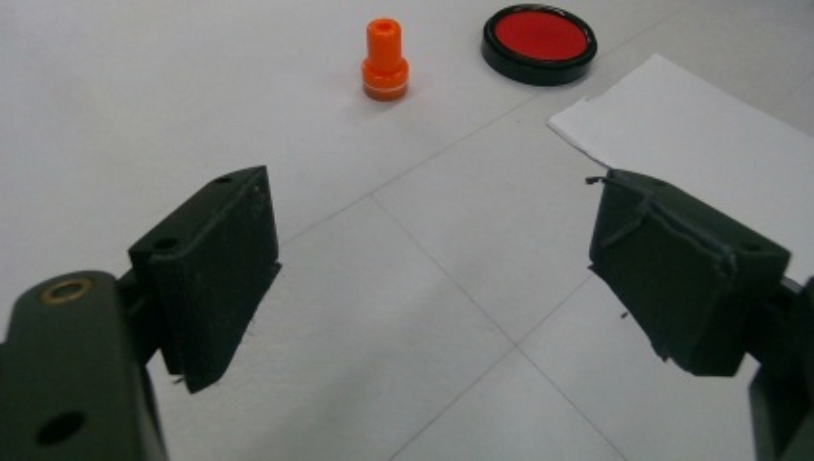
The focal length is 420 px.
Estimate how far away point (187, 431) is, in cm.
13.4
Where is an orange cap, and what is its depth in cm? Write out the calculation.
Pixel: (384, 70)
Edges: (365, 60), (406, 60)
Span in the image = 406 - 365 = 41 px
True span ≈ 2.3 cm
Distance = focal length · true span / span in the image = 420 · 2.3 / 41 = 23.6 cm
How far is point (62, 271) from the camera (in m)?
0.166
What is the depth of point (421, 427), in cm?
13.7
